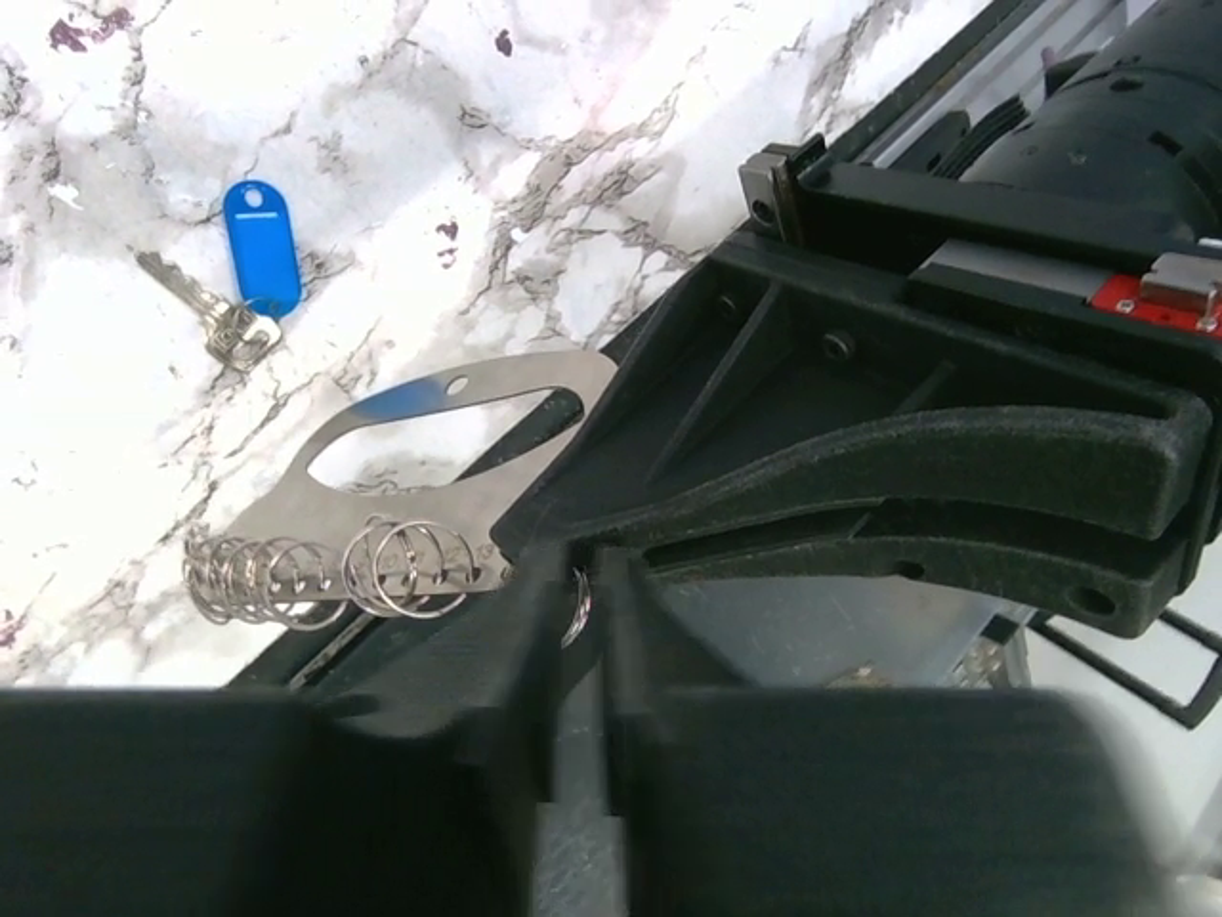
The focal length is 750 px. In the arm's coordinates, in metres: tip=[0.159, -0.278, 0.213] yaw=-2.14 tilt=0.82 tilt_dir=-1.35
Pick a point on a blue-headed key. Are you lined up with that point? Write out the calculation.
Blue-headed key: pixel (260, 247)
Where the gripper would land, going straight down: (301, 389)
Gap right in the picture ≈ -0.009 m
Gap up in the picture ≈ 0.055 m
Picture right, in the arm's axes = (cos(yaw), sin(yaw)) = (cos(-2.14), sin(-2.14)) = (-0.539, -0.842)
Picture up, in the arm's axes = (-sin(yaw), cos(yaw)) = (0.842, -0.539)
Move = gap right · picture right + gap up · picture up = -0.009 · (-0.539, -0.842) + 0.055 · (0.842, -0.539) = (0.051, -0.022) m
Target = tip + move = (0.159, -0.278) + (0.051, -0.022) = (0.210, -0.300) m
Length of the move = √(0.051² + (-0.022)²) = 0.056 m
Lined up (within 0.02 m)? 0.056 ≥ 0.02, so no
